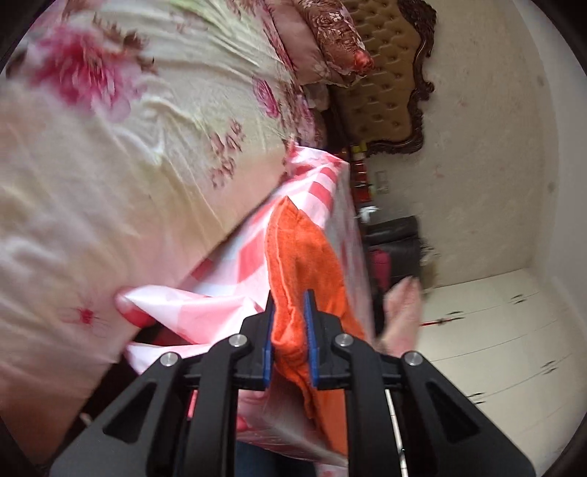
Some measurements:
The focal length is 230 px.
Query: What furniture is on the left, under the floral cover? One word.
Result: Bed
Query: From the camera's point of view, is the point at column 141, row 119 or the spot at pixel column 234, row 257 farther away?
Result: The spot at pixel column 234, row 257.
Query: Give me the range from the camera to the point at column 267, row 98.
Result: 0.487 m.
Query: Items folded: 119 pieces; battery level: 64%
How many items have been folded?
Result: 119 pieces
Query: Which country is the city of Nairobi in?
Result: Nairobi is in Kenya.
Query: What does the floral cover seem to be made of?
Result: Soft woven fabric
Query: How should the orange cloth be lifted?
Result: Grip a fold of it firmly and raise it slowly so it doesn't snag or drag.
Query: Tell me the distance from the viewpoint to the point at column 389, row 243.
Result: 1.475 m.
